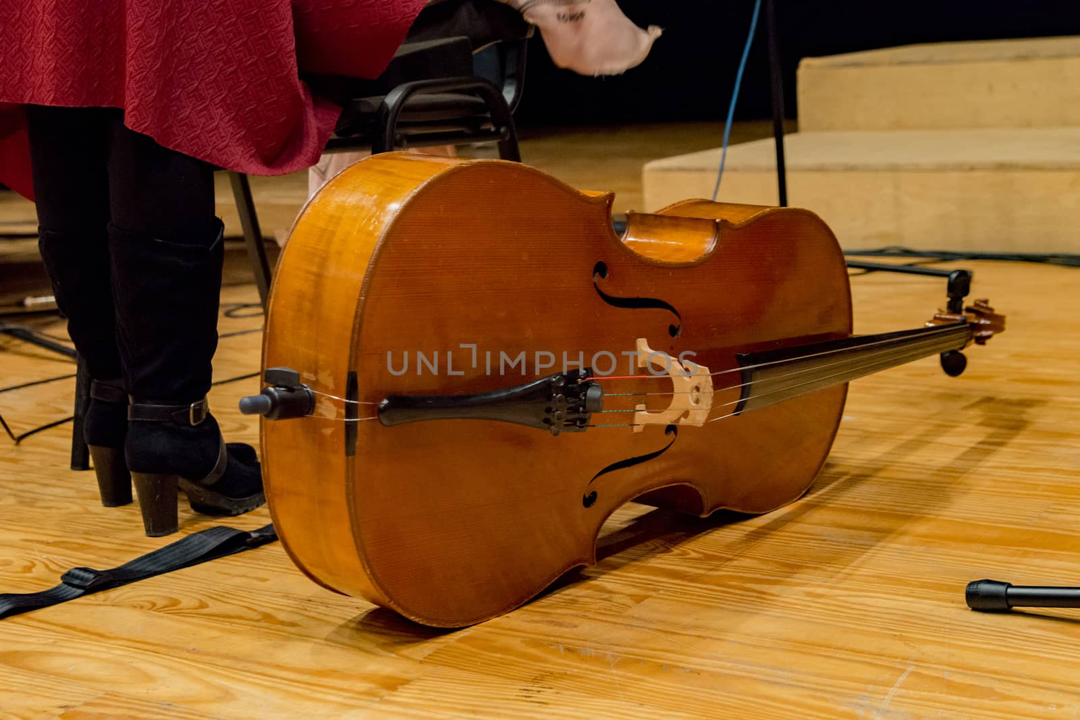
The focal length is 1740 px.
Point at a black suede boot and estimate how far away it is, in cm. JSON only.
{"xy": [176, 378], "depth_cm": 199.8}
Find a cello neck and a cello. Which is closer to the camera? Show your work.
Cello neck: at (838, 361), depth: about 201.6 cm
Cello: at (543, 374), depth: about 179.4 cm
Comparison: 179.4 < 201.6
Closer to the camera: cello
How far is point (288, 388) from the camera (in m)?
1.687
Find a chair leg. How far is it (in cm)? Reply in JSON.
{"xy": [252, 233], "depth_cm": 249.7}
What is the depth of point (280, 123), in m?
1.979
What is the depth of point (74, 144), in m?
2.040
